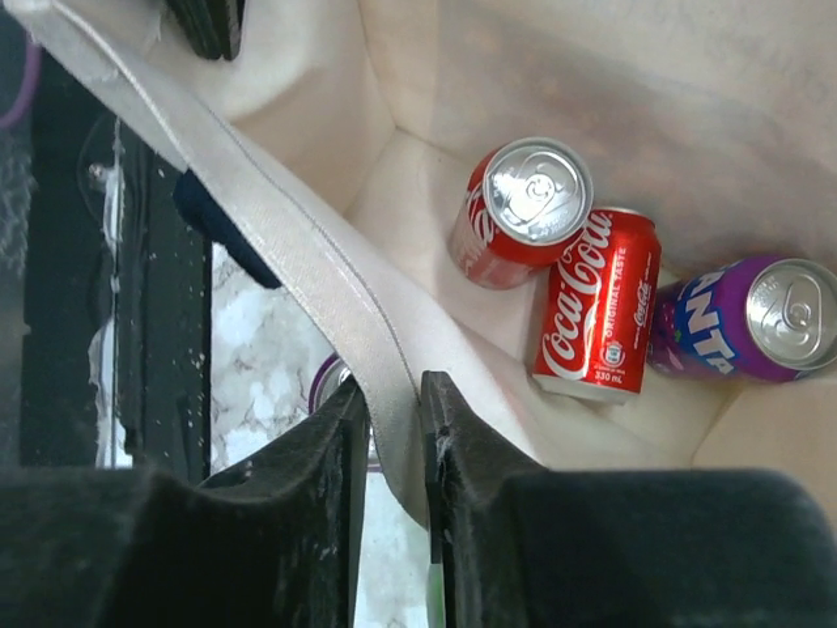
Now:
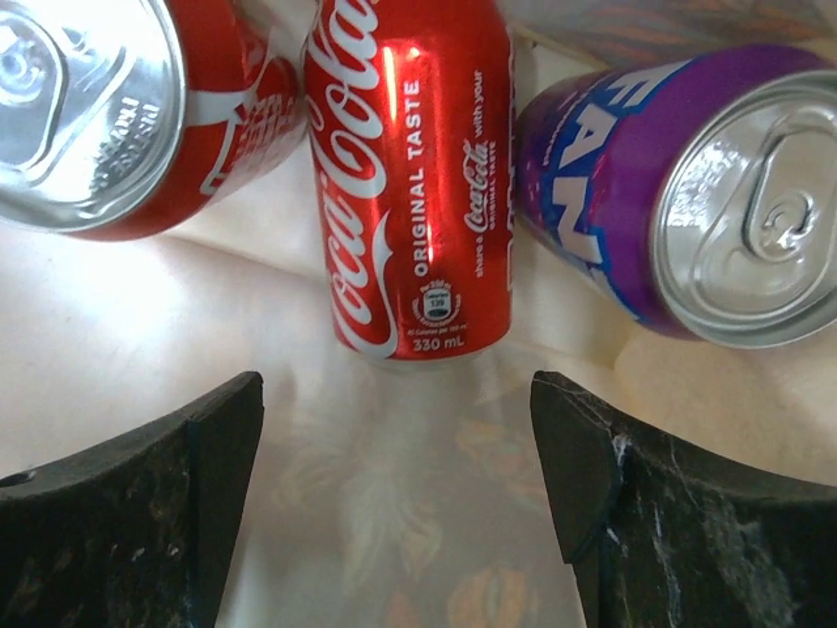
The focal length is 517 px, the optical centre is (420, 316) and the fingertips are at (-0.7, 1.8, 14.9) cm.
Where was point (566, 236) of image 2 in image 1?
[695, 322]
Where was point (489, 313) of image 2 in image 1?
[635, 372]
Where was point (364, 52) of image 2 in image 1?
[604, 234]
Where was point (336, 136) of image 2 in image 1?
[578, 265]
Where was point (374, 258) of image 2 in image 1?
[585, 324]
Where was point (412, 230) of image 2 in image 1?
[609, 312]
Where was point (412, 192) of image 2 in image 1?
[612, 295]
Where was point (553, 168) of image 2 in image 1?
[686, 298]
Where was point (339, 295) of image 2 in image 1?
[553, 344]
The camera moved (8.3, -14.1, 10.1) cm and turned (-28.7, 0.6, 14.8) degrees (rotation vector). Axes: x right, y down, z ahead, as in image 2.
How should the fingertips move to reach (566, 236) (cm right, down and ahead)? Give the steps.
Same point in image 1: (695, 322)
Lens distortion: small
Without the rotation = (695, 322) rotated by (28.7, -0.6, -14.8) degrees = (689, -44)
Shift in y = -44 - 236 = -280 px
Pixels from centre = -44 - 316 = -360 px
Depth = (focal length * move down - pixels from centre * move ahead) / shift = (517 * (-14.1) - (-360) * 10.1) / (-280) = (-7289.7 - (-3636)) / (-280) = -3653.7 / (-280) = 13.0 cm
Right of the camera = (x - centre x) * depth / focal length = (566 - 420) * 13.0 / 517 = 3.7 cm
Down from the camera = (y - centre y) * depth / focal length = (236 - 316) * 13.0 / 517 = -2.0 cm
Offset = (right, down, depth) - fingertips = (3.7, -2.0, 13.0) - (-0.7, 1.8, 14.9) = (4.4, -3.8, -1.9) cm
Between the fingers? no
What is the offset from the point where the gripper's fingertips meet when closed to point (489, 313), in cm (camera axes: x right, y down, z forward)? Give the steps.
Same point in image 1: (635, 372)
Lens distortion: small
Without the rotation = (635, 372) rotated by (28.7, -0.6, -14.8) degrees = (623, 40)
Shift in y = 40 - 313 = -273 px
Pixels from centre = 40 - 316 = -276 px
Depth = (focal length * move down - pixels from centre * move ahead) / shift = (517 * (-14.1) - (-276) * 10.1) / (-273) = (-7289.7 - (-2787.6)) / (-273) = -4502.1 / (-273) = 16.5 cm
Right of the camera = (x - centre x) * depth / focal length = (489 - 420) * 16.5 / 517 = 2.2 cm
Down from the camera = (y - centre y) * depth / focal length = (313 - 316) * 16.5 / 517 = -0.1 cm
Offset = (right, down, depth) - fingertips = (2.2, -0.1, 16.5) - (-0.7, 1.8, 14.9) = (2.9, -1.9, 1.6) cm
Between the fingers? no
